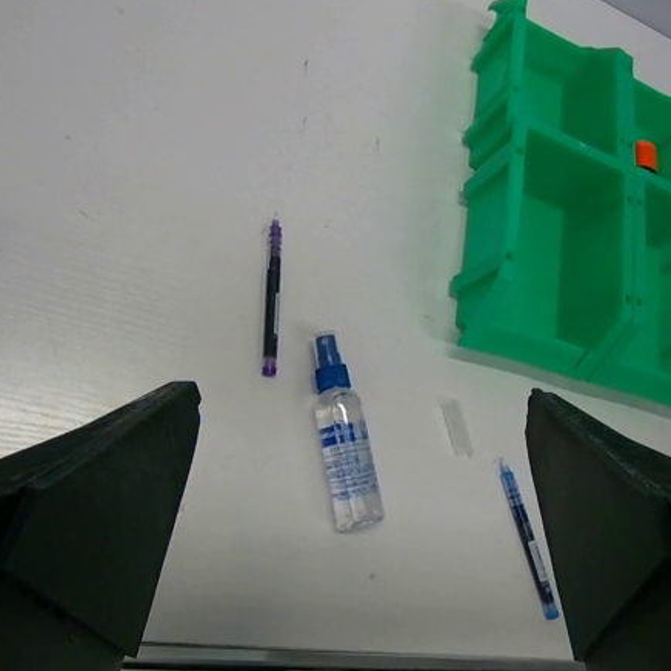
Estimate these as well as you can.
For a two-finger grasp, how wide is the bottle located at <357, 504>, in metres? 0.031 metres.
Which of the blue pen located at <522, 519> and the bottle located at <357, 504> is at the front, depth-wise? The bottle.
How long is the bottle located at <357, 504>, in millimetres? 131 millimetres.
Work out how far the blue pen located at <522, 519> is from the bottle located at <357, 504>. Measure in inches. 5.7 inches.
